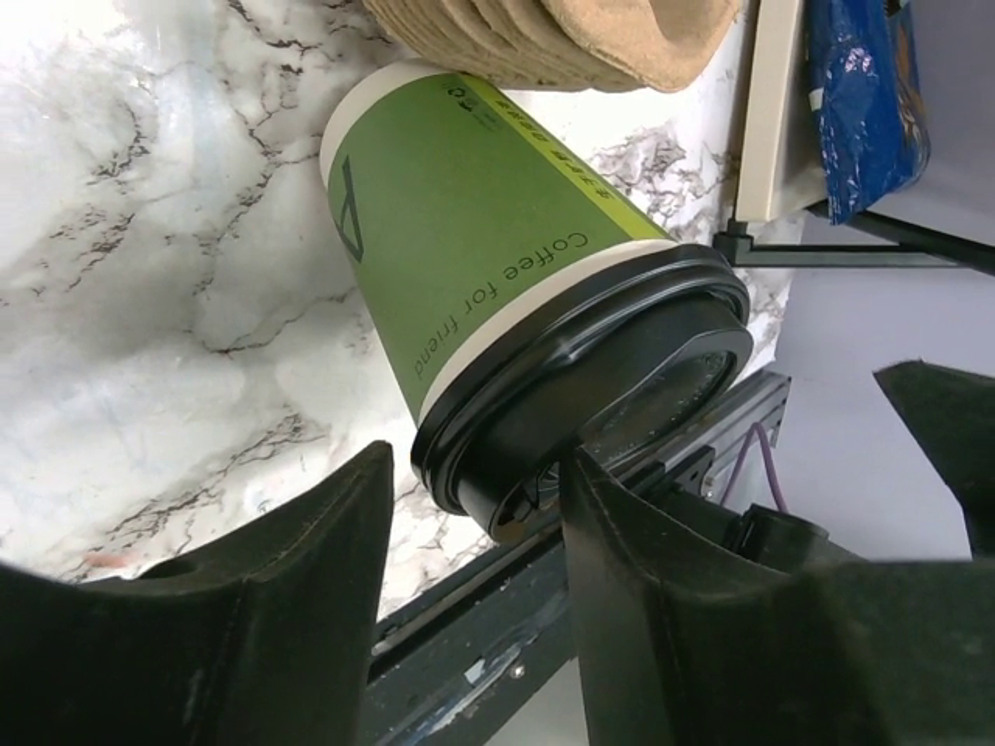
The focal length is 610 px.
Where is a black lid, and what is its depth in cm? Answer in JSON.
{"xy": [630, 350], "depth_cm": 12.3}
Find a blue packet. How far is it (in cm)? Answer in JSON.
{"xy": [865, 97], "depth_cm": 37.1}
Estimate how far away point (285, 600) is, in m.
0.076
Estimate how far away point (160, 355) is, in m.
0.173
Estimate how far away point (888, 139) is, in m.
0.382
